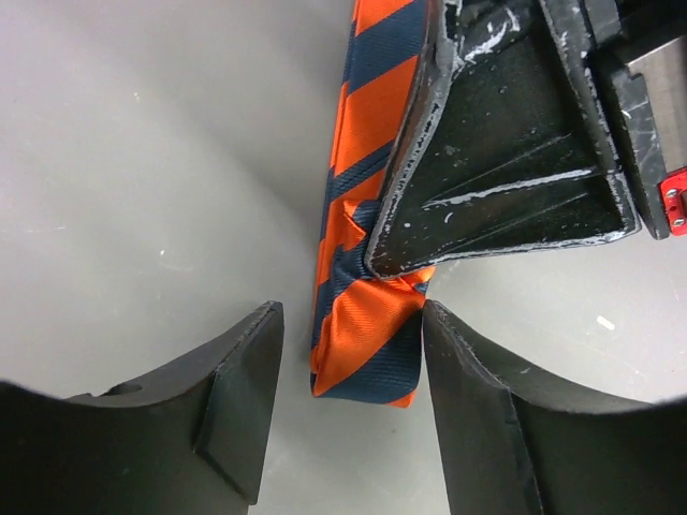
* **camera range to the spot at column 312, row 236:** 16.6cm
* **the spot at column 316, row 115 or the spot at column 564, row 245 nearer camera:** The spot at column 564, row 245
* **real distance the spot at column 43, row 178 to the spot at column 316, row 115:** 10.6cm
* **range the spot at column 292, row 217 to the spot at column 130, row 319:** 7.2cm
* **the spot at column 292, row 217 camera range:** 16.5cm
* **true distance the spot at column 312, row 236 to the spot at column 338, row 428:** 7.5cm
* **the spot at column 338, row 428 camera range:** 16.1cm
